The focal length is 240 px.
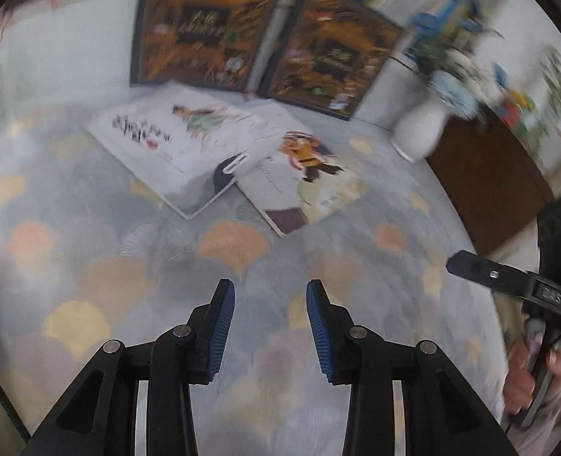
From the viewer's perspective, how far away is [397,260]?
26.2cm

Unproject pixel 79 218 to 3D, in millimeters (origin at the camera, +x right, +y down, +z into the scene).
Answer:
(-172, -8, 152)

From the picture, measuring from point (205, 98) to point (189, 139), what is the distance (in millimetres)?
104

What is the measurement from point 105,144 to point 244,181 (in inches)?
6.60

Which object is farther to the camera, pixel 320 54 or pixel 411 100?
pixel 411 100

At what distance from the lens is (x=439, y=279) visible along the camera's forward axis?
0.279 meters

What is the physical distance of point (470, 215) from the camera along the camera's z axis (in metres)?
0.431

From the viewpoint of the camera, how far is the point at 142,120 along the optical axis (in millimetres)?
241

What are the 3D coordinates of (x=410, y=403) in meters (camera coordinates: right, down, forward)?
(0.042, 0.055, 0.053)

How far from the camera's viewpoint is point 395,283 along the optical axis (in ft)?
0.791

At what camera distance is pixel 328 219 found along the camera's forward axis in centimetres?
25.5

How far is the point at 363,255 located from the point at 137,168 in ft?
0.817

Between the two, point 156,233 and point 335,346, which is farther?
point 156,233

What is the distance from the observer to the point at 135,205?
0.596 ft

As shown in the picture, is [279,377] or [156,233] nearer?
[279,377]

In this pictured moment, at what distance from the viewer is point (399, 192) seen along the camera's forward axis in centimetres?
35.6

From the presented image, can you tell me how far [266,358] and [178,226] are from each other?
0.413 feet

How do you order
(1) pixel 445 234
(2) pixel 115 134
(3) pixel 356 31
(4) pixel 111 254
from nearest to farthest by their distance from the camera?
(4) pixel 111 254, (2) pixel 115 134, (3) pixel 356 31, (1) pixel 445 234

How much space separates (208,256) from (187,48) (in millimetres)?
313

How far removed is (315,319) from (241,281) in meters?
0.096

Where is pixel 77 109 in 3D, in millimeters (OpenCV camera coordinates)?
(-287, -170, 218)

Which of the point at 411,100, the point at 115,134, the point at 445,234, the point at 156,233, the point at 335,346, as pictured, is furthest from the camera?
the point at 411,100

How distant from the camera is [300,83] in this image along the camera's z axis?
36.2 centimetres
